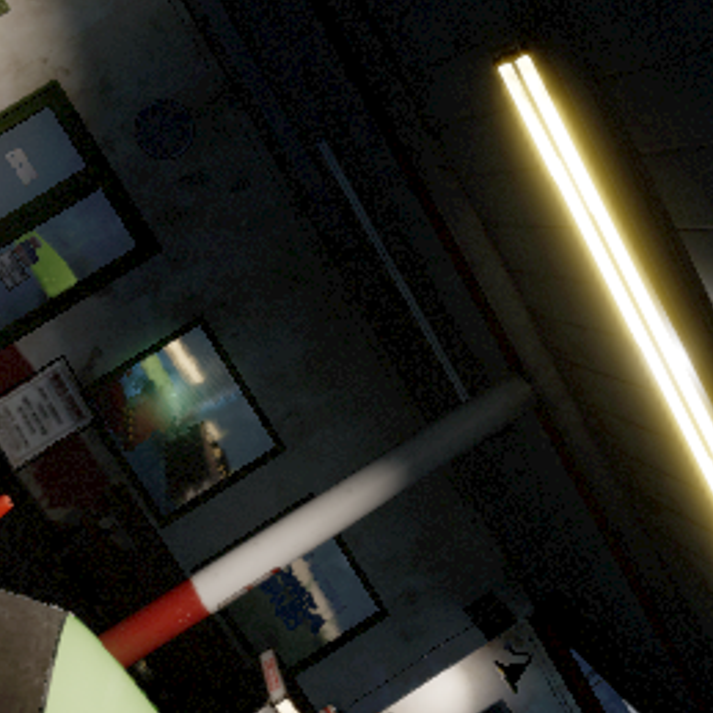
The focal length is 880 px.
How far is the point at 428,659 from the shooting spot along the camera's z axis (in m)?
10.3

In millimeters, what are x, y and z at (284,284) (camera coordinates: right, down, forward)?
(-782, -756, 9231)

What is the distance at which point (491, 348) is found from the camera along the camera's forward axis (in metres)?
6.98

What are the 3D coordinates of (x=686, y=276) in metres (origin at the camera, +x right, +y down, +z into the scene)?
(1.33, -0.33, 3.74)

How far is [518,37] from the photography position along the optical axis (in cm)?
347

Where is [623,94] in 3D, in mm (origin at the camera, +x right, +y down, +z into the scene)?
(981, -977, 3390)

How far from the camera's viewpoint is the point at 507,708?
38.8 feet

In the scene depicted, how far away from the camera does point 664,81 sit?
10.3 ft

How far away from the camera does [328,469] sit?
9661 millimetres

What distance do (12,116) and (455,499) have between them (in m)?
6.22

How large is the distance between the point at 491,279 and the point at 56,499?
18.4 feet

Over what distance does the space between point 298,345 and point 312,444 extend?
3.62ft

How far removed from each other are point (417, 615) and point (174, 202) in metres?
5.36

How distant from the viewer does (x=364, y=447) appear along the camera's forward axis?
31.9 ft

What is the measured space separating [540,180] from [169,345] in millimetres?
5517

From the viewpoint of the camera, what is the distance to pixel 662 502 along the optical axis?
18.2 feet

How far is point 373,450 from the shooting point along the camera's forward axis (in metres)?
9.75

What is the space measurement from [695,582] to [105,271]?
6048 millimetres
